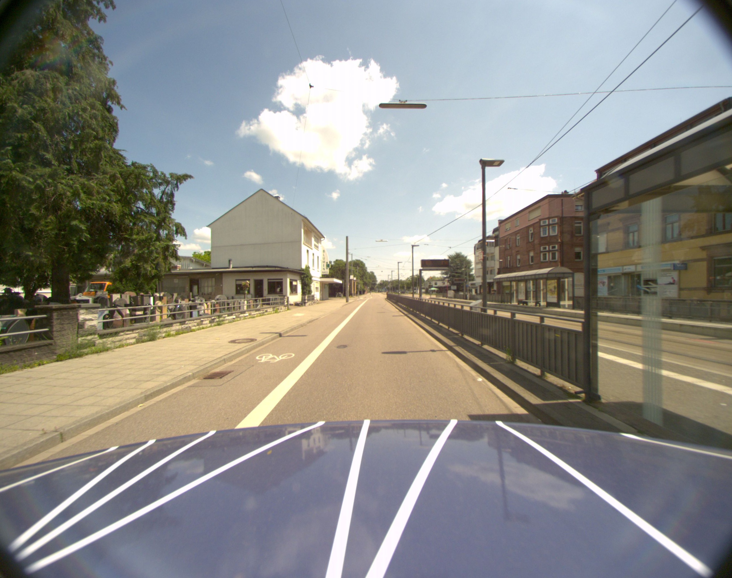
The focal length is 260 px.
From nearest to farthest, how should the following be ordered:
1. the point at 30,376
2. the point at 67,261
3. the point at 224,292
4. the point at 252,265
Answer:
the point at 30,376 → the point at 67,261 → the point at 224,292 → the point at 252,265

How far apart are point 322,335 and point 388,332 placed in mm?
2605

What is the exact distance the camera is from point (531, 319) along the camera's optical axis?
1544 centimetres

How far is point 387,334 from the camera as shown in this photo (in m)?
9.81

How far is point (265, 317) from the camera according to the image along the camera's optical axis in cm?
1516

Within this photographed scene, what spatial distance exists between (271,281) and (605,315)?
25203 millimetres

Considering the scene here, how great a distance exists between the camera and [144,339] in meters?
7.18

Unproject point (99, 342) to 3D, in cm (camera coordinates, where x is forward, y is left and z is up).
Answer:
(595, 620, -117)

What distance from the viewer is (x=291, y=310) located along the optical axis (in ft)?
67.4

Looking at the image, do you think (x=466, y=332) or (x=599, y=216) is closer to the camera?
(x=599, y=216)

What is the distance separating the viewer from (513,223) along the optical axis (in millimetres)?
43637

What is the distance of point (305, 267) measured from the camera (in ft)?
101

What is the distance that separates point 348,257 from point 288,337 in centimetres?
2674

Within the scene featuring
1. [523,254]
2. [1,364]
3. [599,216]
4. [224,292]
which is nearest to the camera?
[599,216]

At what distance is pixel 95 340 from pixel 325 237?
3574cm

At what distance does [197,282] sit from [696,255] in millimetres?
42806

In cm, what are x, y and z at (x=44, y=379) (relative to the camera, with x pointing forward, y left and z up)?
(467, 587, -159)

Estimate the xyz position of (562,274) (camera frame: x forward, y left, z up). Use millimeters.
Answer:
(17849, -13547, 1200)

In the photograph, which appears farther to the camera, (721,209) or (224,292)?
(224,292)

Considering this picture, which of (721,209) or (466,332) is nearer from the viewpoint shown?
(721,209)

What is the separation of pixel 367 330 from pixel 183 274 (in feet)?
82.7

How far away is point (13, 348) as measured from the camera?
5341mm

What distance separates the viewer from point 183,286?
27.5m
